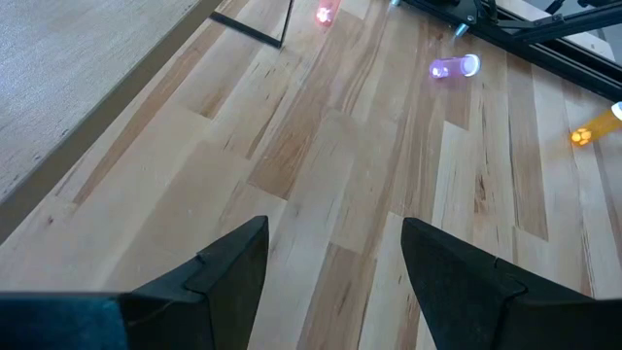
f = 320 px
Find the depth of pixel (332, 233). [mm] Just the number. 264
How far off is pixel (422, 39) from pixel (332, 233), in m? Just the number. 0.319
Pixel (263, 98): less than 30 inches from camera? yes
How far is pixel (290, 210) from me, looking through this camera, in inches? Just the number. 10.4
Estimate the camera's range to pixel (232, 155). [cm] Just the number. 27.3
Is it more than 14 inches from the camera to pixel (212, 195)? no
